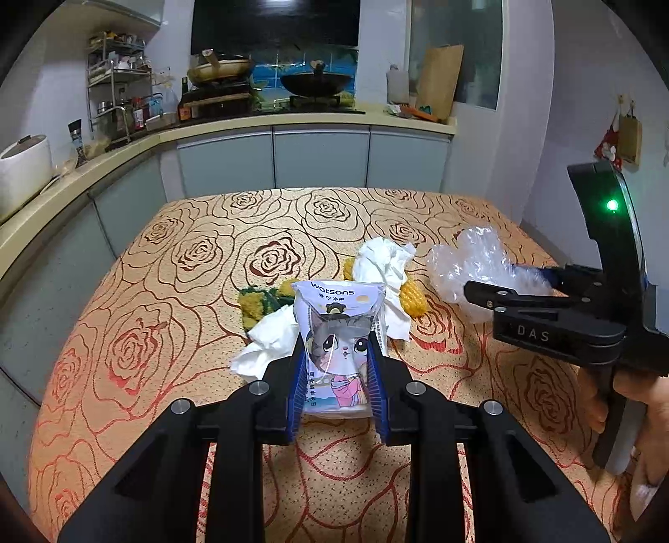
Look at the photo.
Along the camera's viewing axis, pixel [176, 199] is 0.835 metres out.
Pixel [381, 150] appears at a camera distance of 0.906 metres.
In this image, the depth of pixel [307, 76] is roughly 0.770 metres.
